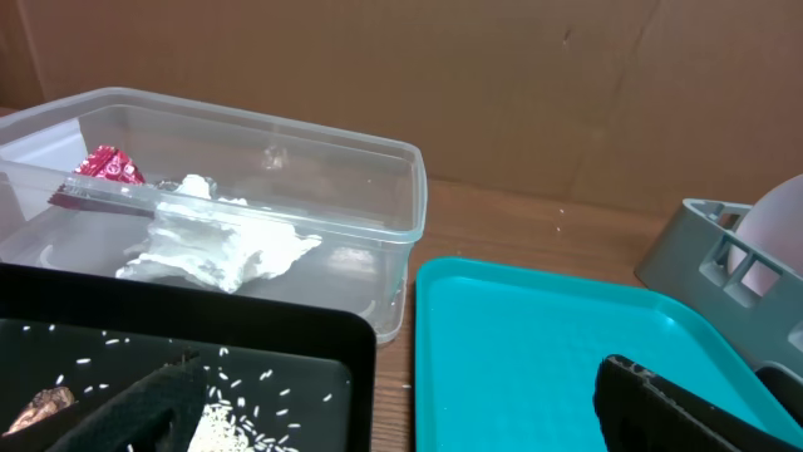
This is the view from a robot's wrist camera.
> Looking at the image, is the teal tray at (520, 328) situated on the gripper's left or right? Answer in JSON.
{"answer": "right"}
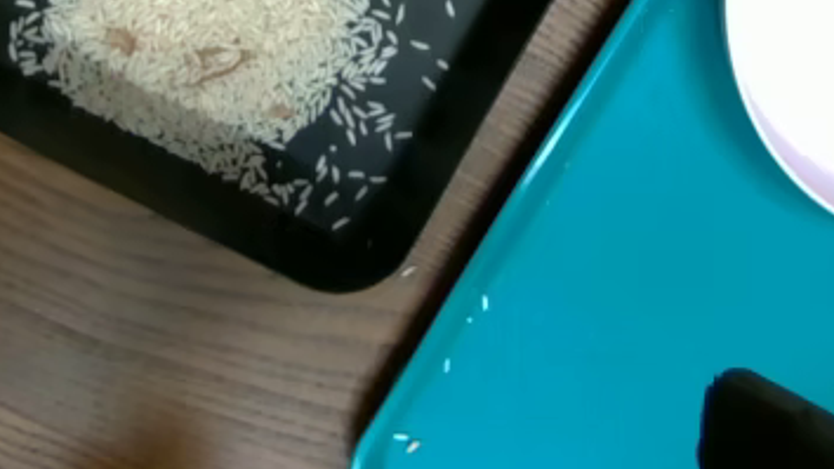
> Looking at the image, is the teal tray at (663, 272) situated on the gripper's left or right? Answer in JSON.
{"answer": "right"}
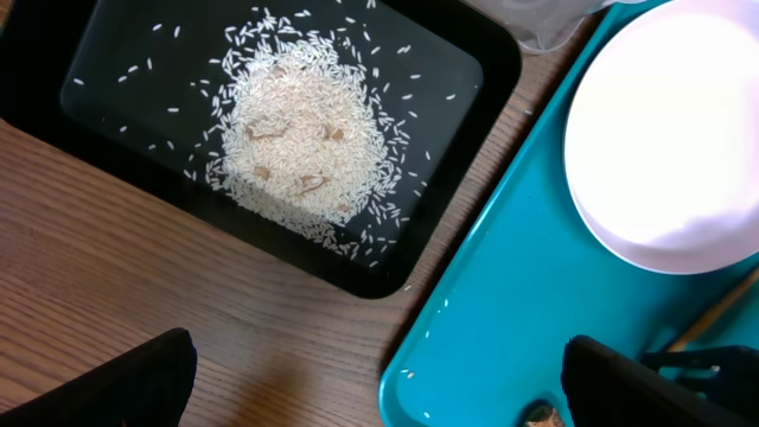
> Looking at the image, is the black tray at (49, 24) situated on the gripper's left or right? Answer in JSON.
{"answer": "left"}
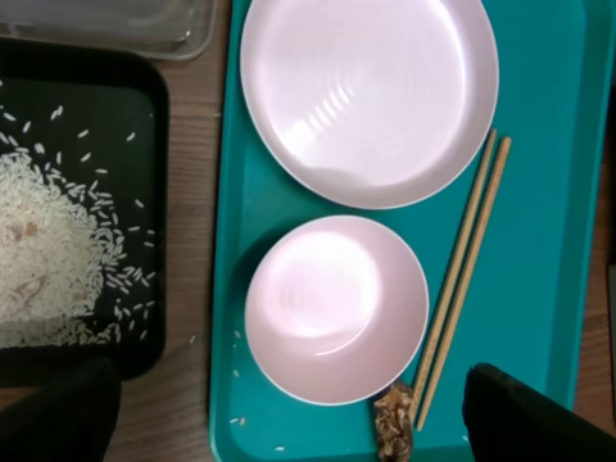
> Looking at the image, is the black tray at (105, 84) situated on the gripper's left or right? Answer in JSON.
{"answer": "left"}
